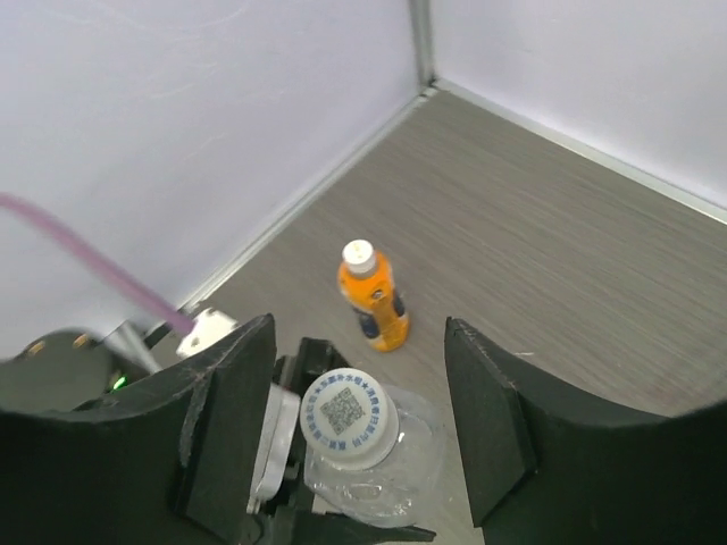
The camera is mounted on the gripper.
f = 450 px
Tell me the along-axis distance from the gripper's tips to the orange bottle. Use mm.
Answer:
Approx. 209 millimeters.
Checking: how far is the white cap at [349, 419] from my camera right now? Use mm.
Answer:
The white cap at [349, 419] sits about 137 millimeters away.
The orange bottle, left or right of the fingertips, and how much? Use mm.
Answer:
Close to 2 millimeters to the right.
